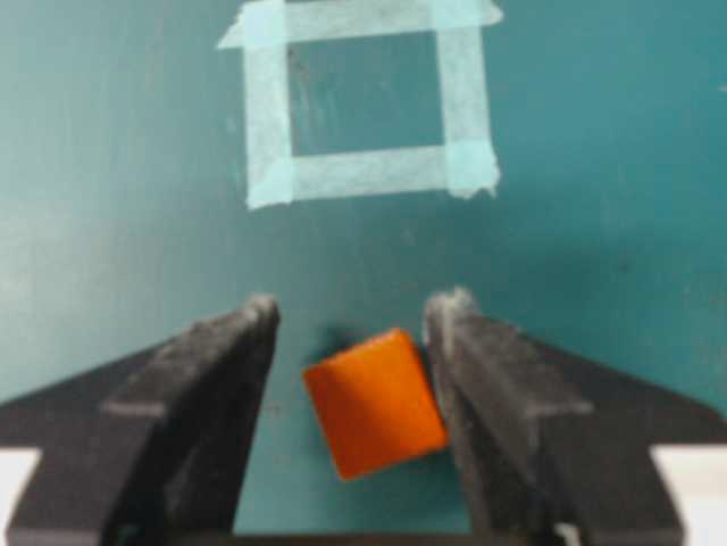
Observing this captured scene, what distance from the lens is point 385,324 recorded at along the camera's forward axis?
0.610ft

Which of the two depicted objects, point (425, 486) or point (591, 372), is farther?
point (425, 486)

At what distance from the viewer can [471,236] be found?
19.0 cm

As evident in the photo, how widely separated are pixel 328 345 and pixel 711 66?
12.6 centimetres

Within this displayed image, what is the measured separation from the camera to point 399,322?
0.610 feet

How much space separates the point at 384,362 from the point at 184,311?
6.0 centimetres

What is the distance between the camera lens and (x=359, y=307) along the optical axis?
187 millimetres

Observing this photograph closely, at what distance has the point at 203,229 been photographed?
19.4 cm

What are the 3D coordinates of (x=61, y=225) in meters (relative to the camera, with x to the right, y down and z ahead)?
(-0.079, -0.015, 0.196)

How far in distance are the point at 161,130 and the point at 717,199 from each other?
5.81 inches

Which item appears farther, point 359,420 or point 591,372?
point 359,420

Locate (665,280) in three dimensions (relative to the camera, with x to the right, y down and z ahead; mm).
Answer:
(77, -1, 185)

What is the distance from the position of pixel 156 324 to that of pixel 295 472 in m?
0.052

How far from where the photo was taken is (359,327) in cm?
18.6

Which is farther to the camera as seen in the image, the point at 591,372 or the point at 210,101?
the point at 210,101

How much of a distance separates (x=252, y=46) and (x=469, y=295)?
92 mm

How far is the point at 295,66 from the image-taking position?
0.667ft

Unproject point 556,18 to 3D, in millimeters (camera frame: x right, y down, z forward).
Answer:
(54, -73, 203)

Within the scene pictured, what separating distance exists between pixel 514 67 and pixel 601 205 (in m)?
0.044

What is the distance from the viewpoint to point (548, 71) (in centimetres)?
19.9

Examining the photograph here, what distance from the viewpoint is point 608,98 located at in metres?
0.197
